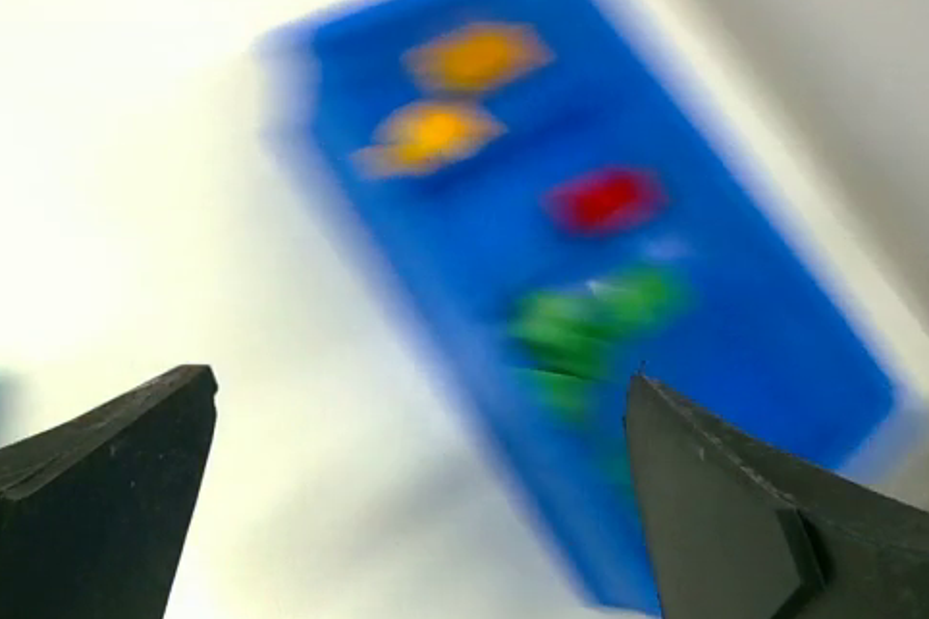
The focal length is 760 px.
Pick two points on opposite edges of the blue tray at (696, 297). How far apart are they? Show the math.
Actual size ≈ 18.9 cm
Opposite edges: (437, 348), (710, 147)
Size in pixels = sqrt((710 - 437)^2 + (348 - 147)^2) = 339 px
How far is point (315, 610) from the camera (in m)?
0.379
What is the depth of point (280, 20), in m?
0.496
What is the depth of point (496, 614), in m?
0.401
